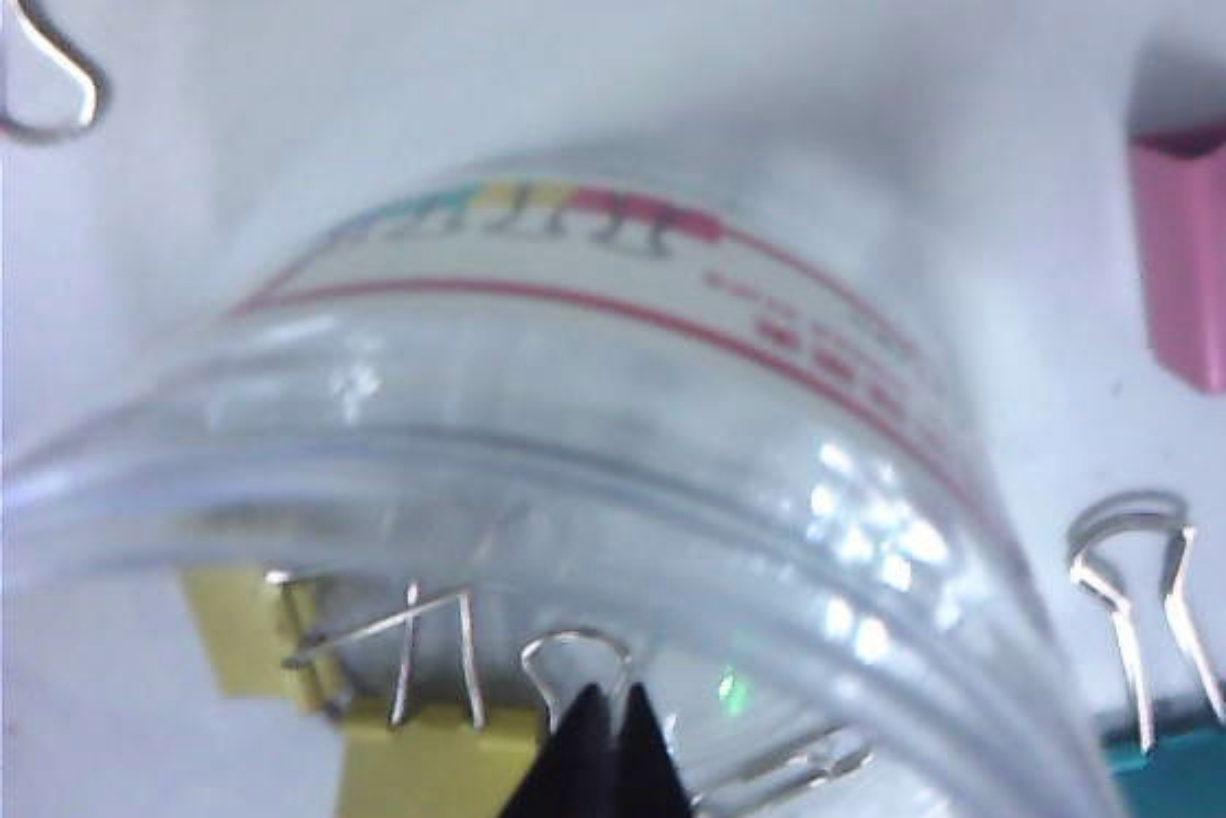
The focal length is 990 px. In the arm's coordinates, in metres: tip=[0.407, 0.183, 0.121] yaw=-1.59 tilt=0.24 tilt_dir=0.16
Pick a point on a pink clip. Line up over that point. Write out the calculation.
Pink clip: at (1224, 220)
Going straight down, the gripper lands at: (658, 531)
Gap right in the image ≈ 0.057 m
Gap up in the image ≈ 0.044 m
Image right, in the arm's axes = (cos(yaw), sin(yaw)) = (cos(-1.59), sin(-1.59)) = (-0.019, -1.000)
Image up, in the arm's axes = (-sin(yaw), cos(yaw)) = (1.000, -0.019)
Move = gap right * image right + gap up * image up = 0.057 * (-0.019, -1.000) + 0.044 * (1.000, -0.019) = (0.043, -0.058) m
New position = tip + move = (0.407, 0.183) + (0.043, -0.058) = (0.450, 0.125) m
Distance to move = sqrt(0.043^2 + (-0.058)^2) = 0.072 m
Already lined up (within 0.02 m)? 0.072 >= 0.02, so no
